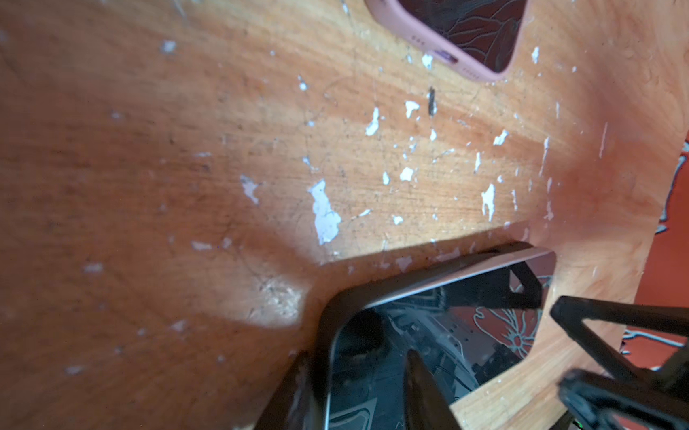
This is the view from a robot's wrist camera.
[request] The spot at pixel (469,37) vs the spot at pixel (556,246), which is nearer the lens?
(A) the spot at pixel (556,246)
(B) the spot at pixel (469,37)
[reply] B
[request] Compute the norm of the vector from the spot at pixel (556,246) to the pink case @ (454,22).
(A) 33 centimetres
(B) 19 centimetres
[reply] B
[request] whats closer to the camera the spot at pixel (323,210) or the screen @ (442,333)
(A) the spot at pixel (323,210)
(B) the screen @ (442,333)
[reply] A
[request] So how far away from us is the pink case @ (454,22) in this picture?
(A) 9 centimetres
(B) 6 centimetres
[reply] A
[request] How much distance separates the camera from the spot at pixel (303,319)?
(A) 6 centimetres
(B) 2 centimetres
(C) 9 centimetres
(D) 4 centimetres
[reply] C
[request] Is the spot at pixel (202,239) further back in the scene than the spot at pixel (480,22)?
(A) Yes
(B) No
[reply] B
